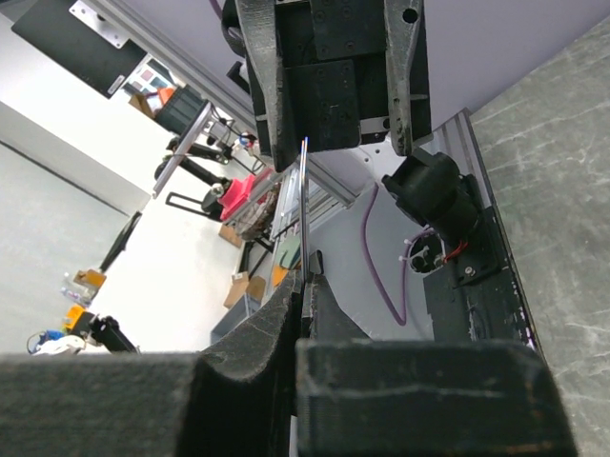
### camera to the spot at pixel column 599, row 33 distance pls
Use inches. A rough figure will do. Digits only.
24

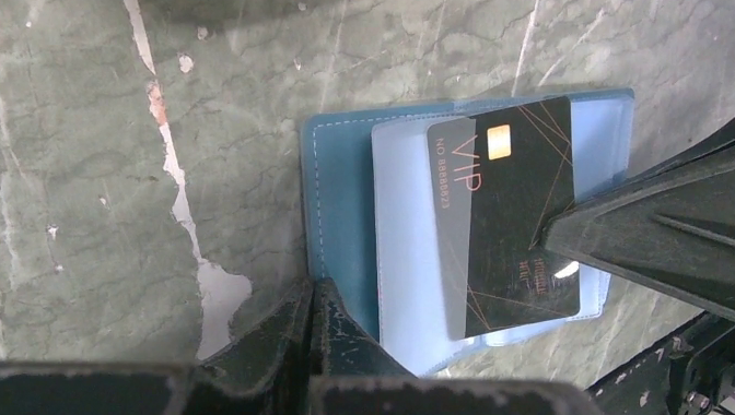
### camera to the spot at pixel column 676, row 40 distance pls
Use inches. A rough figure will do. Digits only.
9

